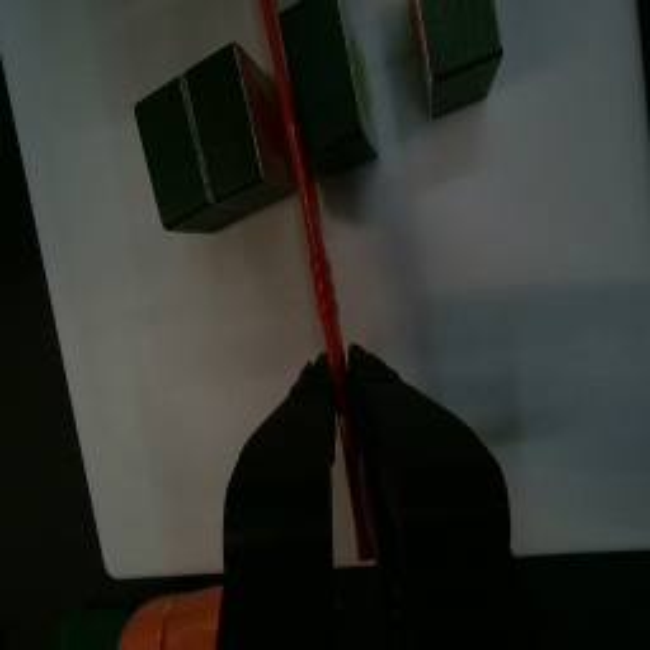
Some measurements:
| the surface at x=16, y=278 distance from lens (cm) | 23 |
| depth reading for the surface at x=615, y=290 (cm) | 15 |
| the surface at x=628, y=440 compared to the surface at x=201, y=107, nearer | surface at x=201, y=107 |
